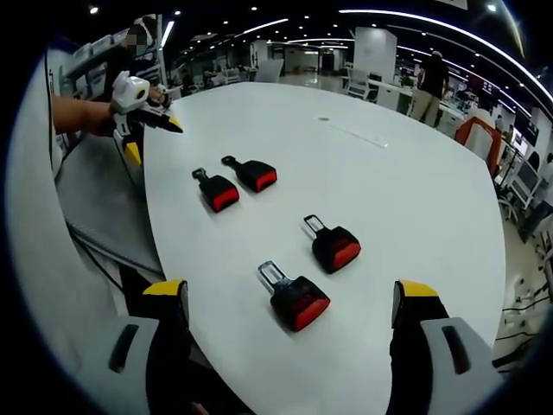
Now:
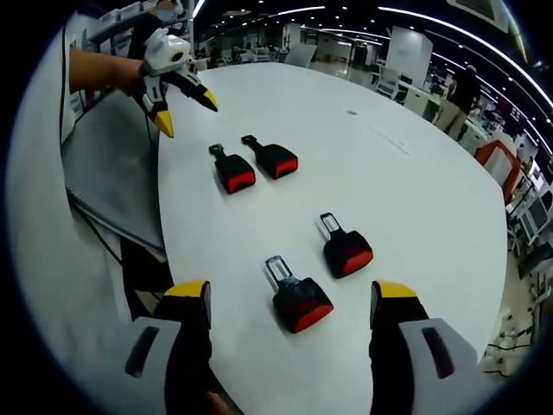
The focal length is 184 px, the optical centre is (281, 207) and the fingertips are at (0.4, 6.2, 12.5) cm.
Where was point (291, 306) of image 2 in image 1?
[289, 305]
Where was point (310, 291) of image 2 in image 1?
[304, 289]
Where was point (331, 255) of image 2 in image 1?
[319, 252]
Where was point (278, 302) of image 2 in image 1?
[276, 303]
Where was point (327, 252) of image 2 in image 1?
[315, 250]
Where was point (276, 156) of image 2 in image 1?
[255, 171]
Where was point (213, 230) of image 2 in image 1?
[206, 247]
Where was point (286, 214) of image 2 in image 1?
[271, 222]
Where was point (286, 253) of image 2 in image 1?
[276, 258]
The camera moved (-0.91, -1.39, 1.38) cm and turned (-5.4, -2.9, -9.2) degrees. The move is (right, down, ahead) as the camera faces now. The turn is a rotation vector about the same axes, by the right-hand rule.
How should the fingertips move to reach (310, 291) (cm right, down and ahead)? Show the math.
Same point in image 1: (304, 289)
Lens distortion: too large to triangulate
Estimated depth ≈ 16.4 cm
Right of the camera ≈ 2.8 cm
Down from the camera ≈ 8.3 cm
From the fingertips = (right, down, depth) − fingertips = (2.8, 8.3, 16.4) − (0.4, 6.2, 12.5) = (2.4, 2.1, 3.9) cm
Between the fingers? no
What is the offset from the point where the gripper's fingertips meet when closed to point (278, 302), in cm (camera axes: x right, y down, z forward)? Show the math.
Same point in image 1: (276, 303)
Lens distortion: small
Corrected for the turn = (276, 303) rotated by (5.4, 2.9, 9.2) degrees = (272, 281)
Disparity in y = 281 − 302 = -21 px
Pixels from centre = 281 − 207 = 74 px
Depth = (focal length × move down − pixels from centre × move ahead) / disparity = (184 × (-1.39) − 74 × 1.38) / (-21) = (-255.76 − 102.12) / (-21) = -357.88 / (-21) = 17.0 cm
Right of the camera ≈ -0.3 cm
Down from the camera ≈ 9.8 cm
From the fingertips = (right, down, depth) − fingertips = (-0.3, 9.8, 17.0) − (0.4, 6.2, 12.5) = (-0.7, 3.6, 4.5) cm
Between the fingers? no
